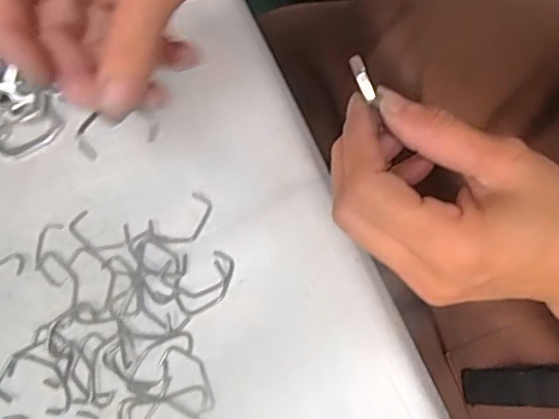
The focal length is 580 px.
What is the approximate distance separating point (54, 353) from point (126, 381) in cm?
4.3

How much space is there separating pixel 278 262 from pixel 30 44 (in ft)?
0.539

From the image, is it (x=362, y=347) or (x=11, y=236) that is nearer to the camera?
(x=362, y=347)

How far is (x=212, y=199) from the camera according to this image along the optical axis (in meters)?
0.339

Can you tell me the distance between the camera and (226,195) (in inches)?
13.32

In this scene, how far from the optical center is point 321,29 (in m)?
0.476

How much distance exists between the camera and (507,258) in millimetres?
202

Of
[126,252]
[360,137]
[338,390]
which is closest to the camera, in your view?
[360,137]

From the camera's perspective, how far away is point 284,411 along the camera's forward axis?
1.008 feet

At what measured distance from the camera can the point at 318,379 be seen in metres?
0.309

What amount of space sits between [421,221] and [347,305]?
0.125m

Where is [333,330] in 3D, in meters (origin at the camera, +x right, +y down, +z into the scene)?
(0.030, 0.067, 0.315)

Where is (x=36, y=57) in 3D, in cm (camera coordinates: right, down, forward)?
(-8.8, -5.5, 22.3)

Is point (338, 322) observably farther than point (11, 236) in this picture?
No

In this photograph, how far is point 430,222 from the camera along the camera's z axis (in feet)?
0.662

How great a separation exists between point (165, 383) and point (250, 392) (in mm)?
46

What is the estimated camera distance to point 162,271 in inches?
13.00

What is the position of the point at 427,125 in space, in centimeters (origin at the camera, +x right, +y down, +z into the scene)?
(5.7, -3.2, 22.0)

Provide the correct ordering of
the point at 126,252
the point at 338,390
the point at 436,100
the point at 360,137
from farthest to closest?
1. the point at 436,100
2. the point at 126,252
3. the point at 338,390
4. the point at 360,137

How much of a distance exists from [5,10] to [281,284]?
18.3 cm

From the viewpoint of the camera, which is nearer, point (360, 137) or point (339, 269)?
point (360, 137)

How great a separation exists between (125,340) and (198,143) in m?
0.117

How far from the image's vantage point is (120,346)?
32.5 cm
